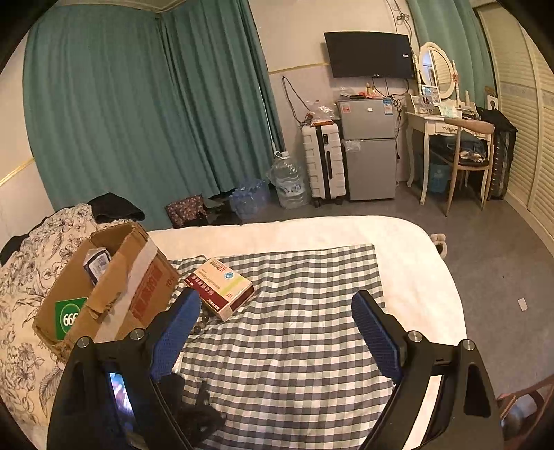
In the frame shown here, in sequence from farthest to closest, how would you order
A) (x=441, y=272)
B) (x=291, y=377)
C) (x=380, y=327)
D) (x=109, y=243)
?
(x=109, y=243), (x=441, y=272), (x=291, y=377), (x=380, y=327)

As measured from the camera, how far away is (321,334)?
0.248 meters

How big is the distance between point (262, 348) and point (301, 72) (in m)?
1.878

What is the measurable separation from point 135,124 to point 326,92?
1.547m

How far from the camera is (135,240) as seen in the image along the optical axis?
27.5 centimetres

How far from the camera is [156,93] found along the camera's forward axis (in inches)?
54.12

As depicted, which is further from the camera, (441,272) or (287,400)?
(441,272)

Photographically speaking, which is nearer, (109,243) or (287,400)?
(287,400)

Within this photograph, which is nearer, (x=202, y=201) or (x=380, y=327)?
(x=380, y=327)

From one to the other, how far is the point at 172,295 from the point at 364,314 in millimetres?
358

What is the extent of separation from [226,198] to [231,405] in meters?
2.134

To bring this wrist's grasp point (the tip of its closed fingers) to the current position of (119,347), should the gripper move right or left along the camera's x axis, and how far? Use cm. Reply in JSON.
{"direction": "left", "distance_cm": 6.3}

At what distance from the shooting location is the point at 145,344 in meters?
0.062

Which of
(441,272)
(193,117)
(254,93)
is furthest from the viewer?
(193,117)

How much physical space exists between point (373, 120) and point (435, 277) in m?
1.322

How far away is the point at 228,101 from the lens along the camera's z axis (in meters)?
1.694

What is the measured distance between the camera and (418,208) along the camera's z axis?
1.355 meters

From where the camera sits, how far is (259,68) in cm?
144.9

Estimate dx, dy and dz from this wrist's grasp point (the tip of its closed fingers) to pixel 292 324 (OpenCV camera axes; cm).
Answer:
(1.9, 8.7, 13.6)

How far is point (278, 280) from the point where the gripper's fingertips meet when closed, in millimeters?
207

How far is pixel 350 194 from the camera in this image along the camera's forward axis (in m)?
1.563

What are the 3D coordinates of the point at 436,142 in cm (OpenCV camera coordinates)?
(115.5, -65.1, 112.8)

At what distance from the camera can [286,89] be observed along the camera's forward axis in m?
1.515

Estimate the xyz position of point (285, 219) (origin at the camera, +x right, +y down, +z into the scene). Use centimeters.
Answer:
(6.8, -9.8, 163.3)

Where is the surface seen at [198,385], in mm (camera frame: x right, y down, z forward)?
(-103, 203, 214)

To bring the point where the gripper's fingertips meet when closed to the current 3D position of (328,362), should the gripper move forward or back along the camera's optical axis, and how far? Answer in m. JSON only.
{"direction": "forward", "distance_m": 0.084}

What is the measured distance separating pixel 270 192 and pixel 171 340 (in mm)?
1906
